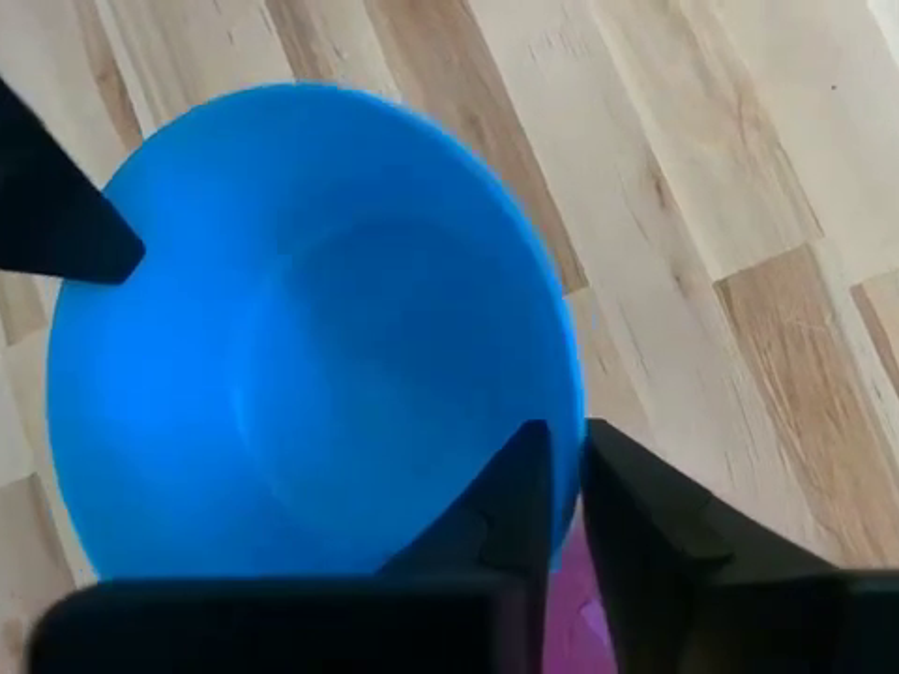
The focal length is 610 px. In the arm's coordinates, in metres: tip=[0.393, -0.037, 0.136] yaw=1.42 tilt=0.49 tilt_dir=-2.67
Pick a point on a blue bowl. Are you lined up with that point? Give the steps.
Blue bowl: at (300, 380)
Going straight down, the gripper lands at: (648, 400)
Error right in the picture ≈ -0.071 m
Error up in the picture ≈ 0.010 m
Picture right, in the arm's axes = (cos(yaw), sin(yaw)) = (cos(1.42), sin(1.42)) = (0.150, 0.989)
Picture up, in the arm's axes = (-sin(yaw), cos(yaw)) = (-0.989, 0.150)
Move = error right × picture right + error up × picture up = -0.071 × (0.150, 0.989) + 0.010 × (-0.989, 0.150) = (-0.021, -0.069) m
Target = tip + move = (0.393, -0.037) + (-0.021, -0.069) = (0.372, -0.106) m
Distance to move = √((-0.021)² + (-0.069)²) = 0.072 m
Lined up (within 0.02 m)? 0.072 ≥ 0.02, so no
